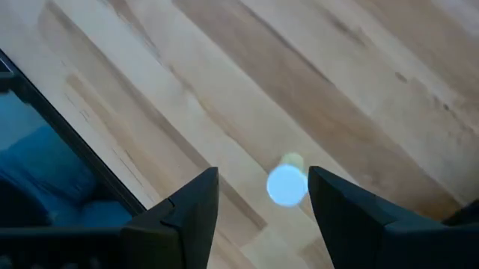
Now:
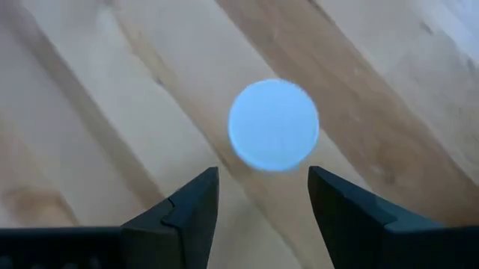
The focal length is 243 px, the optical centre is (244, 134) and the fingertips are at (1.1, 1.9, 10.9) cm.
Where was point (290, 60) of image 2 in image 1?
[304, 113]
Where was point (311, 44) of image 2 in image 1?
[318, 100]
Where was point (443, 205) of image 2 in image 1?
[414, 197]
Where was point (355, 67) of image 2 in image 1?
[350, 113]
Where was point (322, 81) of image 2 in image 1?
[328, 124]
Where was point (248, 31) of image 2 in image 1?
[274, 96]
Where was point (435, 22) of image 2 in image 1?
[408, 71]
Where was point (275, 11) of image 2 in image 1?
[290, 80]
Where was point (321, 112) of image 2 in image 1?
[328, 145]
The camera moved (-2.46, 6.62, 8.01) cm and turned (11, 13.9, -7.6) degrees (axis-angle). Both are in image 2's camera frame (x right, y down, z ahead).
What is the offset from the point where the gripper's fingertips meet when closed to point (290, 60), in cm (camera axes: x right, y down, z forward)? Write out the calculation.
In image 1: (304, 113)
Lens distortion: small
With the camera's turn undone = (304, 113) rotated by (-11, -13.9, 7.6) degrees = (243, 164)
Disparity in y = 164 - 60 = 104 px
Pixels from centre = 164 - 134 = 30 px
Depth = (focal length * move down - pixels from centre * move ahead) / disparity = (243 * 6.62 - 30 * 8.01) / 104 = (1608.66 - 240.3) / 104 = 1368.36 / 104 = 13.2 cm
Right of the camera = (x - centre x) * depth / focal length = (290 - 244) * 13.2 / 243 = 2.5 cm
Down from the camera = (y - centre y) * depth / focal length = (60 - 134) * 13.2 / 243 = -4.0 cm
Offset = (right, down, depth) - fingertips = (2.5, -4.0, 13.2) - (1.1, 1.9, 10.9) = (1.4, -5.9, 2.3) cm
Would closing now pinch that exact spot? no
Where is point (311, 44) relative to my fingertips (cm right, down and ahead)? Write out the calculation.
In image 1: (318, 100)
Lens distortion: small
With the camera's turn undone = (318, 100) rotated by (-11, -13.9, 7.6) degrees = (257, 153)
Disparity in y = 153 - 44 = 109 px
Pixels from centre = 153 - 134 = 19 px
Depth = (focal length * move down - pixels from centre * move ahead) / disparity = (243 * 6.62 - 19 * 8.01) / 109 = (1608.66 - 152.19) / 109 = 1456.47 / 109 = 13.4 cm
Right of the camera = (x - centre x) * depth / focal length = (311 - 244) * 13.4 / 243 = 3.7 cm
Down from the camera = (y - centre y) * depth / focal length = (44 - 134) * 13.4 / 243 = -5.0 cm
Offset = (right, down, depth) - fingertips = (3.7, -5.0, 13.4) - (1.1, 1.9, 10.9) = (2.6, -6.9, 2.5) cm
Would closing now pinch that exact spot? no
